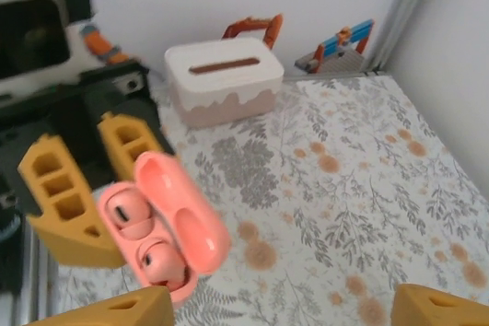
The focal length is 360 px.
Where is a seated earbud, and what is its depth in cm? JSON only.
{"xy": [129, 212], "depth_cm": 15.0}
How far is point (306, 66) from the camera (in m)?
0.872
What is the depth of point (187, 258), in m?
0.150
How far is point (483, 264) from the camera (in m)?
0.583
